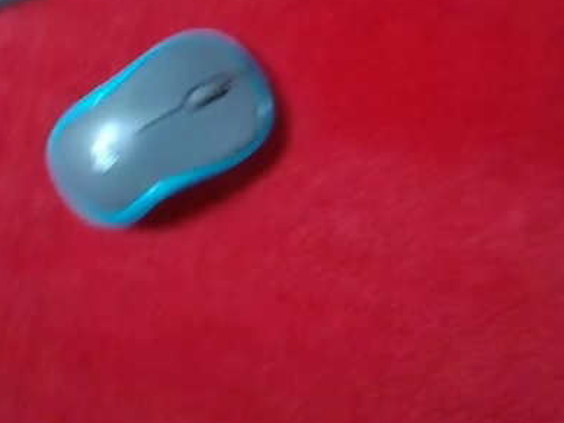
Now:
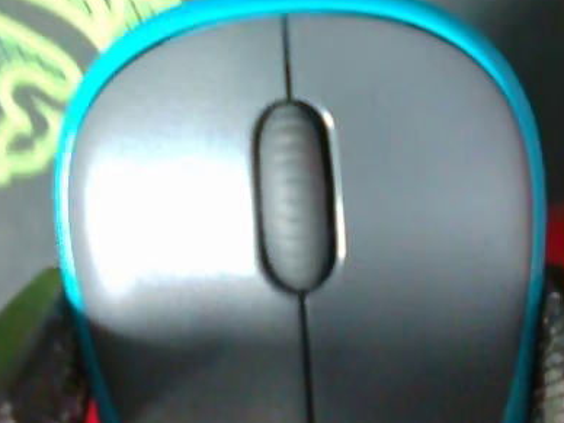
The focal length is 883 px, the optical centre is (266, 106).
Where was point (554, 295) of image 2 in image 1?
on the gripper
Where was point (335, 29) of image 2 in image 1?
out of view
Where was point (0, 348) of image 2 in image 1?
on the gripper
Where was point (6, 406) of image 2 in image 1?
on the gripper
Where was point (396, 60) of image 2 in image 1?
out of view
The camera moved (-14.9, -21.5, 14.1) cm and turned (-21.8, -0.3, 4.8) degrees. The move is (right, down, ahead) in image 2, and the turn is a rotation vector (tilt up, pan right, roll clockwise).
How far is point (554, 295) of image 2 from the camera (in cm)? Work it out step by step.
Same point in image 1: it moves with the camera, so can't triangulate
Estimated depth ≈ 10.8 cm
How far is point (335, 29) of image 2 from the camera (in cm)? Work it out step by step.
Same point in image 1: out of view, so can't triangulate
Estimated depth ≈ 9.4 cm
